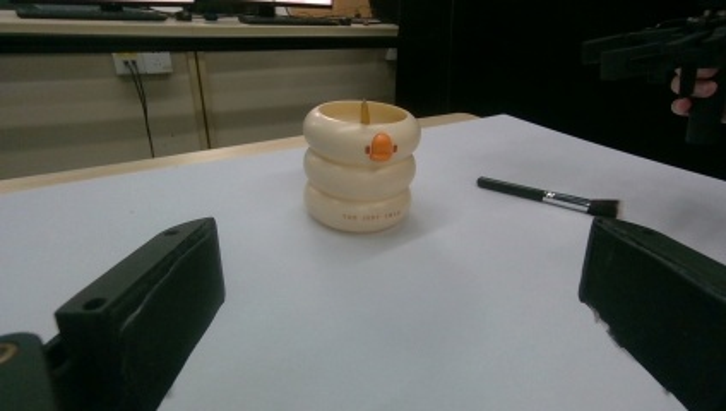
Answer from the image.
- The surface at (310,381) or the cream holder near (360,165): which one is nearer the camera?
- The surface at (310,381)
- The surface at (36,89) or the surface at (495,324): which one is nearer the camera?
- The surface at (495,324)
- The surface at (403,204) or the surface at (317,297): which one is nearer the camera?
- The surface at (317,297)
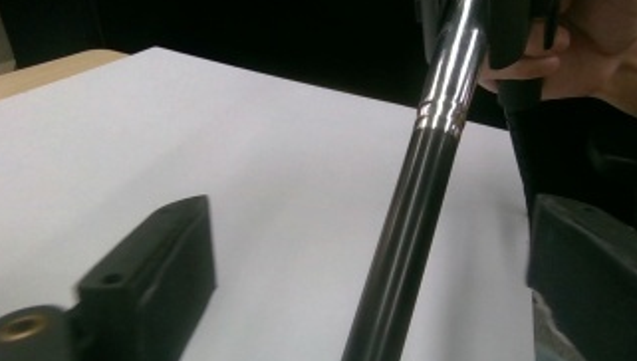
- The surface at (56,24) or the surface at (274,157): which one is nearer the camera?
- The surface at (274,157)
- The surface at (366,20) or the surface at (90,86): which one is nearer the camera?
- The surface at (90,86)
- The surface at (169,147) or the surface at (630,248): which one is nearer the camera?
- The surface at (630,248)
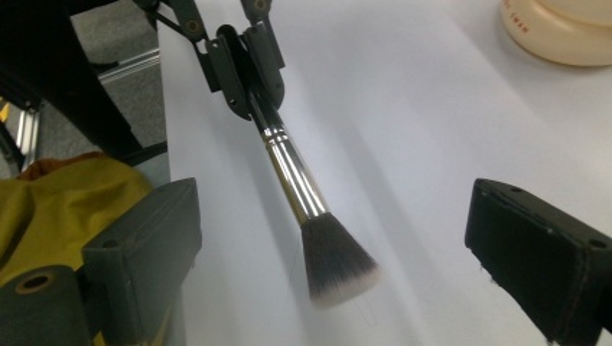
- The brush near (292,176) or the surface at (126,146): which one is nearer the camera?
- The brush near (292,176)
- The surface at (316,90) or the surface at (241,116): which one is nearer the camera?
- The surface at (241,116)
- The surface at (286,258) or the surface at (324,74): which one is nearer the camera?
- The surface at (286,258)
